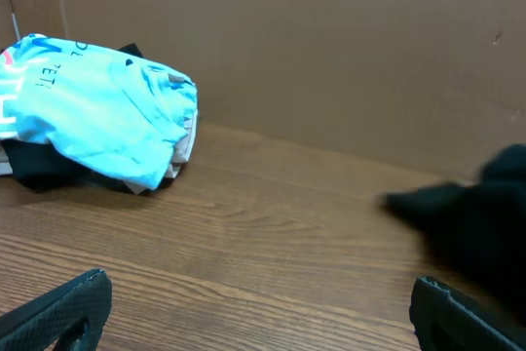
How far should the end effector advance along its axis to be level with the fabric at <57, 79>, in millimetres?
286mm.
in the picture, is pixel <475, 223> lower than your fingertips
No.
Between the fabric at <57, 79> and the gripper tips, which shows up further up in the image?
The fabric at <57, 79>.
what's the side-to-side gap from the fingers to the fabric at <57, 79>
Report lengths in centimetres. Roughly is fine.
23cm to the left.
